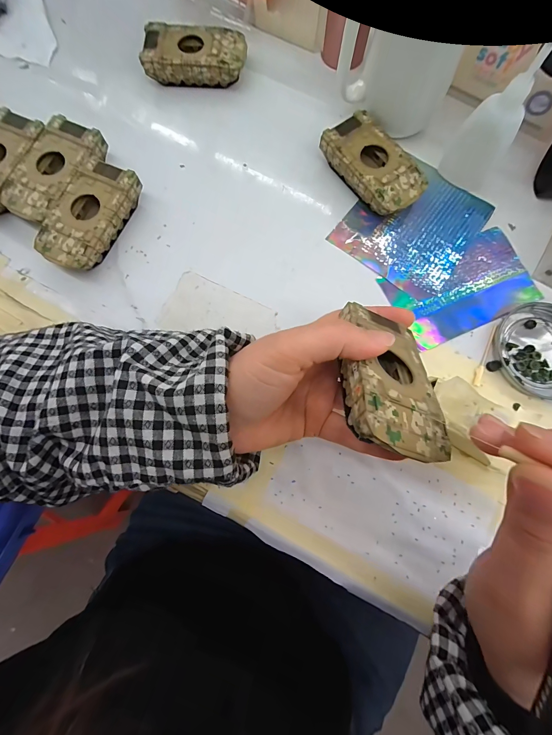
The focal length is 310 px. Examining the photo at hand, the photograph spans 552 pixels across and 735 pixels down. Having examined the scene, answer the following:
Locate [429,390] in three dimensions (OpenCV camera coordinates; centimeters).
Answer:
(8.4, 1.2, 17.0)

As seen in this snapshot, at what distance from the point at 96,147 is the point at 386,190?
0.26 meters

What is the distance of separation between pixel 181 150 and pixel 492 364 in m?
0.34

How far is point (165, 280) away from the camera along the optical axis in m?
0.27

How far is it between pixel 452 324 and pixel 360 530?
0.596ft

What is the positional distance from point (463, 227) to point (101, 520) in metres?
0.95

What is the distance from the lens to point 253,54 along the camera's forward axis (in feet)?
1.10

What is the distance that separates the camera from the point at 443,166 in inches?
11.46

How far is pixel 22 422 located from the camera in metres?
0.18

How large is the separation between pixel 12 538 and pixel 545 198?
751 millimetres

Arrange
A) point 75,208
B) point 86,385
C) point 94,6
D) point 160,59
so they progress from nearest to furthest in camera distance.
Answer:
point 86,385, point 75,208, point 160,59, point 94,6

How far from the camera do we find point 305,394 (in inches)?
7.97

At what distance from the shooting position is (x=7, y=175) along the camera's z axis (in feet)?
0.87

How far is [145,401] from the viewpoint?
159mm

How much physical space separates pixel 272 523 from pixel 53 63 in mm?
490

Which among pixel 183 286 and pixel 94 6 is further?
pixel 94 6

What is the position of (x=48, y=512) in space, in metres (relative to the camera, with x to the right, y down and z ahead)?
(-0.508, 0.323, 0.700)

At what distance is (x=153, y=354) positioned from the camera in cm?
17.6

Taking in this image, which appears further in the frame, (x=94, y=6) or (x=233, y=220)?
(x=94, y=6)

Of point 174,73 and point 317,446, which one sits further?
point 174,73

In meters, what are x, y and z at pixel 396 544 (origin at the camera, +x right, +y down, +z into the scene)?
(0.088, 0.129, 0.228)

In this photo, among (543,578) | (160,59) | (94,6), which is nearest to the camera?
(543,578)

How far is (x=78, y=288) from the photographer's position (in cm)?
27.3
